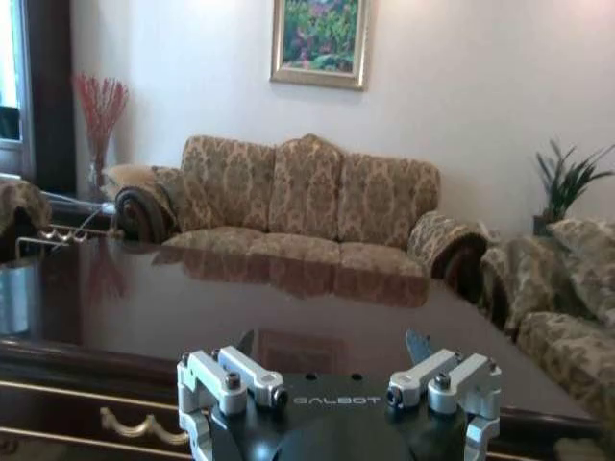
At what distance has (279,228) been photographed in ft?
7.99

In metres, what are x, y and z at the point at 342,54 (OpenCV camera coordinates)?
(0.272, -1.134, 2.620)

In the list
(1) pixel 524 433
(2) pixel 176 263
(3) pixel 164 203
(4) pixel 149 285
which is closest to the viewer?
(1) pixel 524 433

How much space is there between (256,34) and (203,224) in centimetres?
134.7

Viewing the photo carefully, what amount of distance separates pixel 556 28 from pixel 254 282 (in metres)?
2.87

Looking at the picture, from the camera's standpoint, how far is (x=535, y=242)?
1.54m

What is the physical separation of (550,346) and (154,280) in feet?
5.07

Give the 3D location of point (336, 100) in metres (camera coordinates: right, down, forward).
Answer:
(0.228, -0.863, 2.679)

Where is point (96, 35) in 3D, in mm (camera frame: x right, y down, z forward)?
(-1886, -1323, 2749)

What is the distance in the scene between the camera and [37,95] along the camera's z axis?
2.48 meters

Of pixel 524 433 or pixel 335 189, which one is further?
pixel 335 189

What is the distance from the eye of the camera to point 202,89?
2.74 m

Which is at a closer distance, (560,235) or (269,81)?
(560,235)

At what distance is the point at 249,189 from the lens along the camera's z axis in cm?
246.1

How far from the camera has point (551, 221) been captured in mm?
2343

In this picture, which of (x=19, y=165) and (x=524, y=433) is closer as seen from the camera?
(x=524, y=433)

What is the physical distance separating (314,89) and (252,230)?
1.08m

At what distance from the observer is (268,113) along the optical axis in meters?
2.73

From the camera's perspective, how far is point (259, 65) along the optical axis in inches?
105.88

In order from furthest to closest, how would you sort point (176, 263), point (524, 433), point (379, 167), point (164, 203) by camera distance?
point (379, 167) → point (164, 203) → point (176, 263) → point (524, 433)

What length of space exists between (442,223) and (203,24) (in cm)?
229.4

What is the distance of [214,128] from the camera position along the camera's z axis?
2769mm

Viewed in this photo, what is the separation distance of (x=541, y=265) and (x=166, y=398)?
1.64 meters
